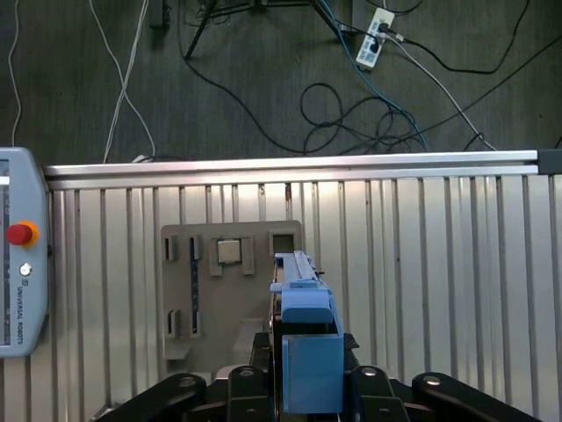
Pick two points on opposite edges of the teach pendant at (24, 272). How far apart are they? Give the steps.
Physical size ≈ 29.4 cm
Opposite edges: (24, 148), (24, 356)
Size in pixels = 356 - 148 = 208 px
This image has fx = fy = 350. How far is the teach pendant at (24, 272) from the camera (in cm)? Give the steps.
Distance from the camera = focal length * physical size / size in pixels = 350 * 29.4 / 208 = 49.5 cm
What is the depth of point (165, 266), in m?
0.512
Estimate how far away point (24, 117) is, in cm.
137.8
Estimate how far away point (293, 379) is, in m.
0.118
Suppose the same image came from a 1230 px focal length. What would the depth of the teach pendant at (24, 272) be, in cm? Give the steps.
Distance from the camera = focal length * physical size / size in pixels = 1230 * 29.4 / 208 = 173.9 cm
